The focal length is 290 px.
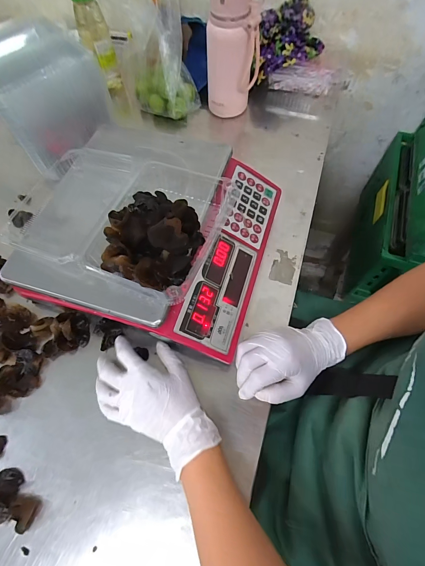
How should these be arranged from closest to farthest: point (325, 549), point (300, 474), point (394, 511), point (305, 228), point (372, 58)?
point (394, 511) → point (325, 549) → point (300, 474) → point (305, 228) → point (372, 58)

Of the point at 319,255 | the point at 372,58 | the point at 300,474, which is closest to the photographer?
the point at 300,474

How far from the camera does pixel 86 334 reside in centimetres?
41.8

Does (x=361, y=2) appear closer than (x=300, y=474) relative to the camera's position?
No

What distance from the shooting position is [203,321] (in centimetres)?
36.9

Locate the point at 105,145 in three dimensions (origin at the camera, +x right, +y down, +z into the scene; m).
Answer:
(-0.169, -0.215, 0.463)

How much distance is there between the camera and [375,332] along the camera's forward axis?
0.372 metres

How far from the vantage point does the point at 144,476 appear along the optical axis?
1.109 feet

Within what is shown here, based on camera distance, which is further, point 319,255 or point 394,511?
point 319,255

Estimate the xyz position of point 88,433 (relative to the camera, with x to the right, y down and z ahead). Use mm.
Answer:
(-160, 194, 363)

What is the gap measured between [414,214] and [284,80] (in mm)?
380

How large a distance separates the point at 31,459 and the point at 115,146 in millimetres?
454

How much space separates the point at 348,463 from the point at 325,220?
33.84 inches

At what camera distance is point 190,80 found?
607 mm

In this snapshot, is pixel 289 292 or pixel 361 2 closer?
pixel 289 292

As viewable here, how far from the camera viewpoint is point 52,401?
383 mm

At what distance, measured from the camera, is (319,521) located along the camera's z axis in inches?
12.66

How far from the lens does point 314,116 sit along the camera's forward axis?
645mm

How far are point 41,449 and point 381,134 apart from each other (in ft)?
3.155

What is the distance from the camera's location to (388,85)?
676 mm

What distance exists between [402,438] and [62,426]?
1.236 ft

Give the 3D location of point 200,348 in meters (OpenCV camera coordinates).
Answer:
(-0.015, 0.081, 0.354)

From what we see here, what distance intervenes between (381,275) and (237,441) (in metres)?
0.522
